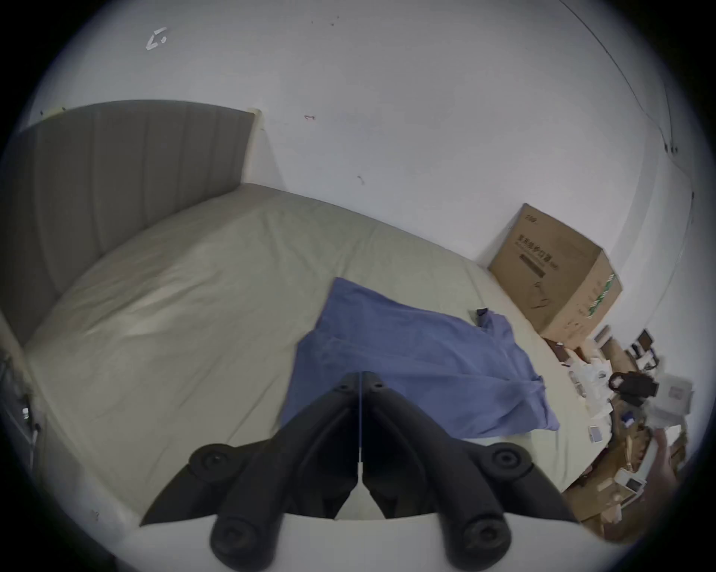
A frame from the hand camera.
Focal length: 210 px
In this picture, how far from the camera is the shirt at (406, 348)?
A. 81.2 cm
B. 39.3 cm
B

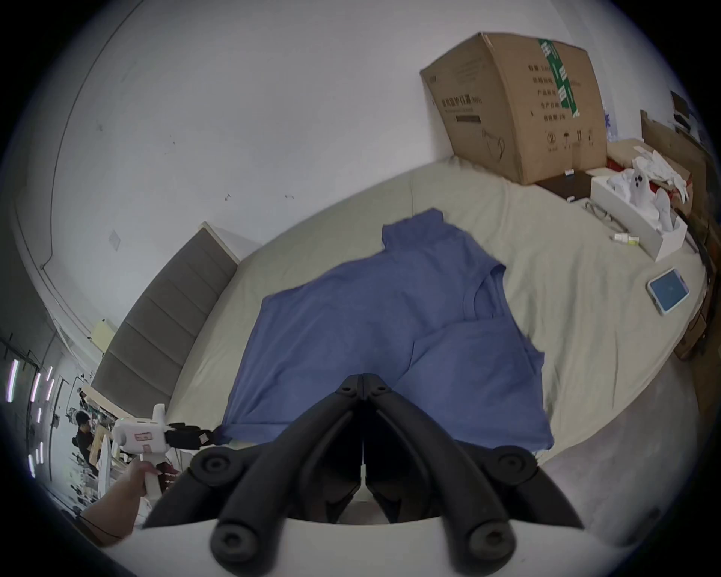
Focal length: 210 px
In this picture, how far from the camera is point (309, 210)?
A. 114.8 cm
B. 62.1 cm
A

